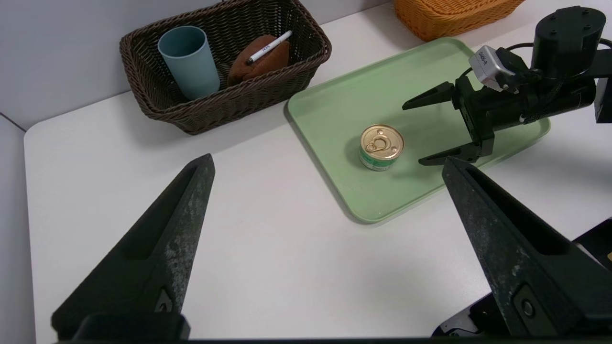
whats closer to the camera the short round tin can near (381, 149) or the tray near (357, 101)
The short round tin can
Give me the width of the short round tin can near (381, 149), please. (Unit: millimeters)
63mm
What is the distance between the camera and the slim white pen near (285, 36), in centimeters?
53.0cm
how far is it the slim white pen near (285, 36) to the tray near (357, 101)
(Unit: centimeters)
16.8cm
